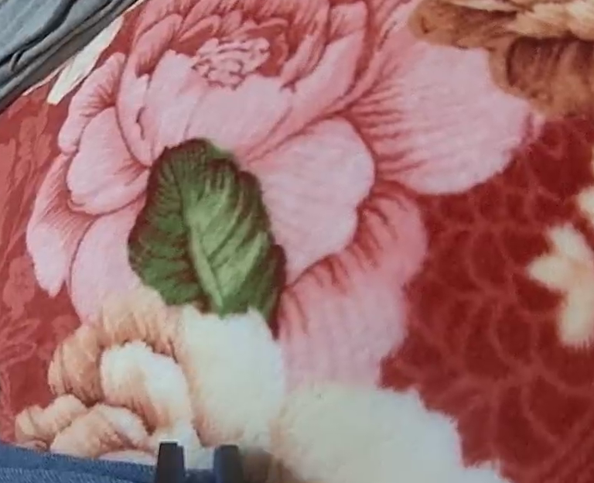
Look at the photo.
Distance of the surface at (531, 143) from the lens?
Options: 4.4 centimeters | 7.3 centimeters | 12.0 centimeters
12.0 centimeters
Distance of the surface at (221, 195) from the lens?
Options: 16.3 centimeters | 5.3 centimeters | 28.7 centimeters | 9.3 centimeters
16.3 centimeters
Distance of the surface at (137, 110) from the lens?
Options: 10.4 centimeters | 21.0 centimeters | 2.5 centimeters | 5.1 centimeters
21.0 centimeters
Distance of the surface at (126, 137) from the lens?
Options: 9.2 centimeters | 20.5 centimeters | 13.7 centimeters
20.5 centimeters
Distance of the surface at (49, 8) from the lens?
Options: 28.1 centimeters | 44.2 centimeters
28.1 centimeters
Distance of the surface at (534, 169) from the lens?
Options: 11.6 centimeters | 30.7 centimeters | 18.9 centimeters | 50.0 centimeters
11.6 centimeters
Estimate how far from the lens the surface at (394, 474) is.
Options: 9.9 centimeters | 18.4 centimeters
9.9 centimeters
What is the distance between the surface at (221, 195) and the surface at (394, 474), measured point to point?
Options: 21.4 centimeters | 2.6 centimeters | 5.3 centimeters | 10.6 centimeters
10.6 centimeters
